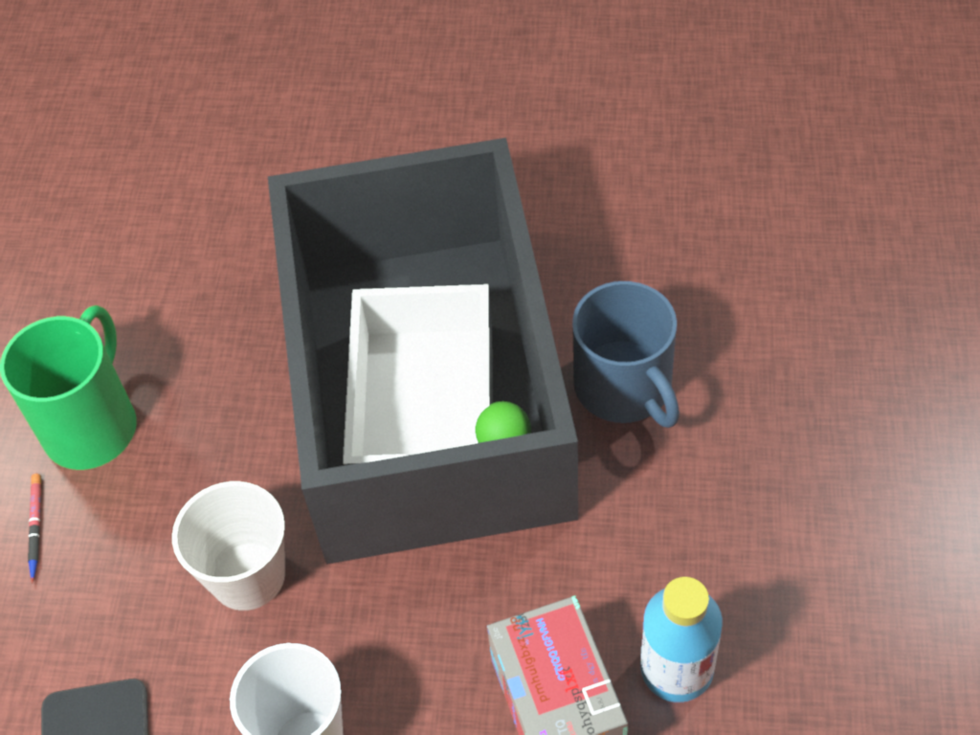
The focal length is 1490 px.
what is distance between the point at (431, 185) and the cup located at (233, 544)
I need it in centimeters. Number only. 34
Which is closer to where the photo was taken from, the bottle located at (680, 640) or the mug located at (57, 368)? bottle
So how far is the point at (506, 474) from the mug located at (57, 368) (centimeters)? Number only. 40
